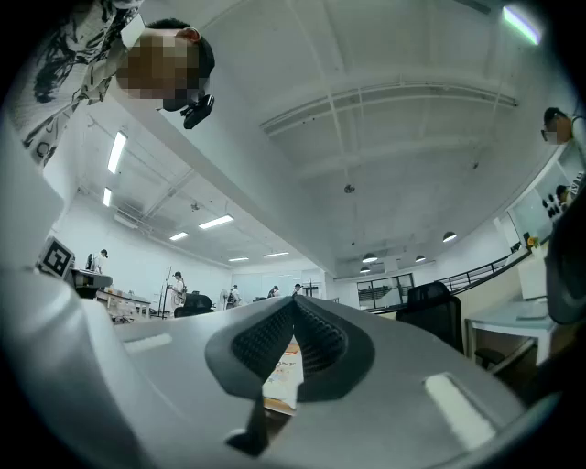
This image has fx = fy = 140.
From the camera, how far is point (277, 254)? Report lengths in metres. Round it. About 6.0m
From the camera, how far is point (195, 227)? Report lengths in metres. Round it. About 4.7m
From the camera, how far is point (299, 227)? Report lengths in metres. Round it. About 2.7m
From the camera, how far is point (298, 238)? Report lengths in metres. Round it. About 2.6m
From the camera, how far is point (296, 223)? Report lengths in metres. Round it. About 2.6m
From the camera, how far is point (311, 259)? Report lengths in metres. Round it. About 3.7m
